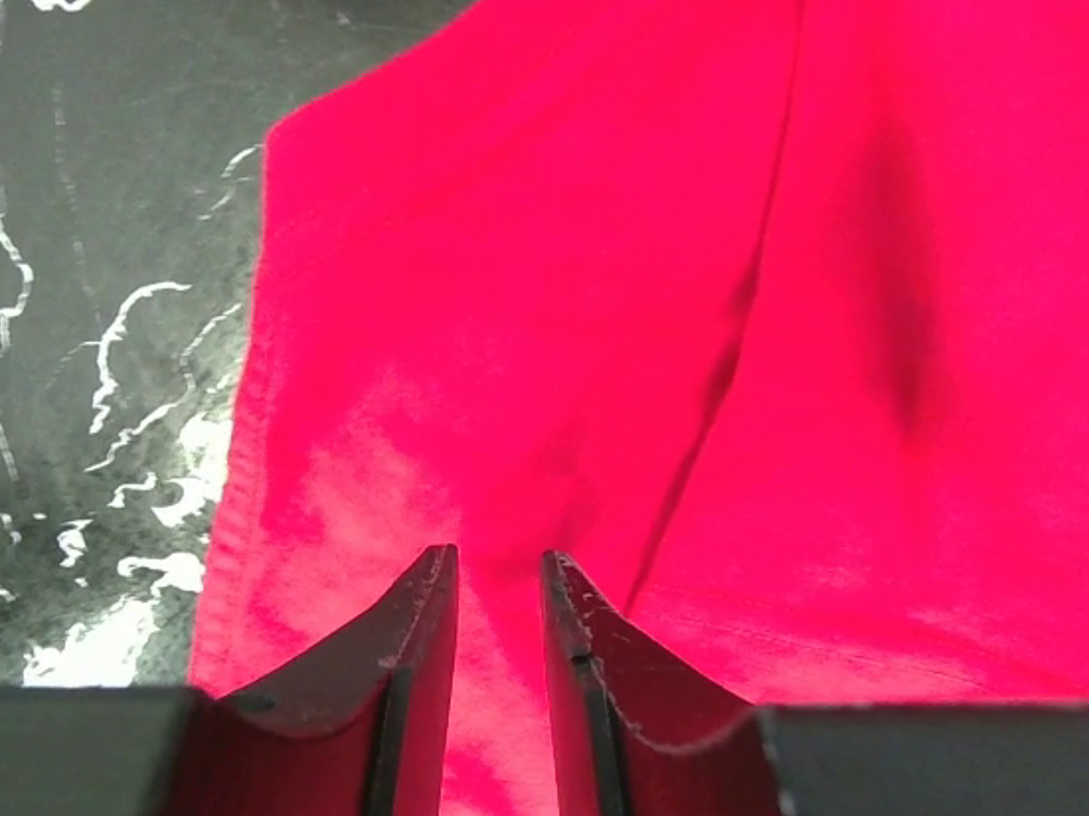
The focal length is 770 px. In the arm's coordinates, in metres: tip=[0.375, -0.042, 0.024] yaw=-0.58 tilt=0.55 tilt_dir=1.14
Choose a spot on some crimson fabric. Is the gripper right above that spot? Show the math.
Crimson fabric: pixel (730, 299)
Spot straight below the gripper: (501, 554)
Offset right in the picture: about 0.040 m
Offset up in the picture: about 0.052 m
Picture right, in the arm's axes = (cos(yaw), sin(yaw)) = (cos(-0.58), sin(-0.58)) = (0.836, -0.548)
Picture up, in the arm's axes = (-sin(yaw), cos(yaw)) = (0.548, 0.836)
Move = offset right * picture right + offset up * picture up = 0.040 * (0.836, -0.548) + 0.052 * (0.548, 0.836) = (0.062, 0.022) m
Goal = tip + move = (0.375, -0.042) + (0.062, 0.022) = (0.437, -0.020) m
Length of the move = sqrt(0.062^2 + 0.022^2) = 0.066 m
Lined up (within 0.02 m)? 0.066 >= 0.02, so no
